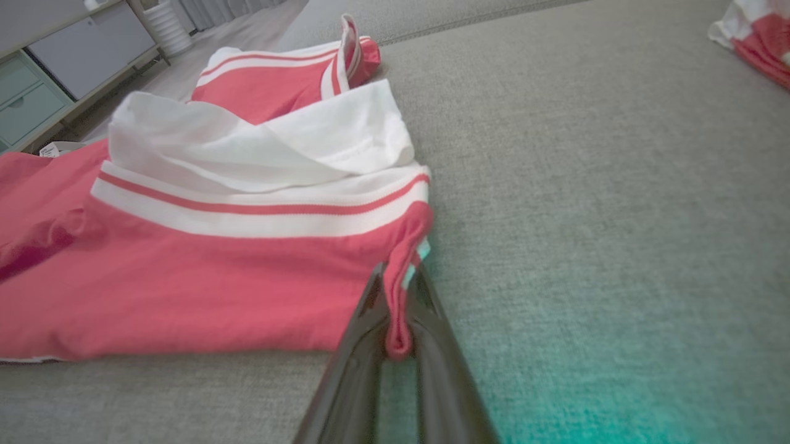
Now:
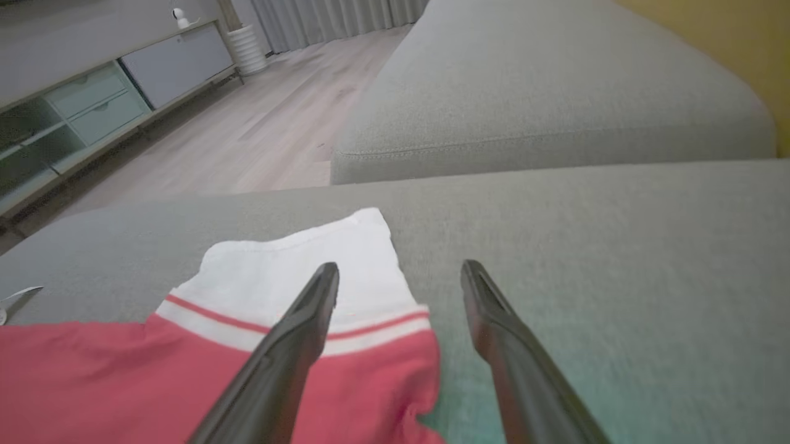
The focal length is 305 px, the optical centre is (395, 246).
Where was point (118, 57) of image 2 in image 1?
[25, 46]
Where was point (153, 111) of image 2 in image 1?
[75, 102]
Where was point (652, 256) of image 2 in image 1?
[491, 37]
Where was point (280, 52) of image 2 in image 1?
[205, 28]
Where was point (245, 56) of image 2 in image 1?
[167, 35]
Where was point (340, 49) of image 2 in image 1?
[268, 18]
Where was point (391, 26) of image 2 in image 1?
out of view
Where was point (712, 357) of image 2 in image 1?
[516, 63]
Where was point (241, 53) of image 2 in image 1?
[161, 32]
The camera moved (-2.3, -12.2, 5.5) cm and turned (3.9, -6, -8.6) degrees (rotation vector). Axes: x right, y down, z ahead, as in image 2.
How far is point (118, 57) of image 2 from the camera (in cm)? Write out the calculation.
Match in image 1: (25, 46)
Lens distortion: too large to triangulate
Depth by eye: about 162.7 cm
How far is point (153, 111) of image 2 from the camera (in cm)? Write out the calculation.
Match in image 1: (75, 102)
Lens distortion: too large to triangulate
Depth by eye: about 184.4 cm
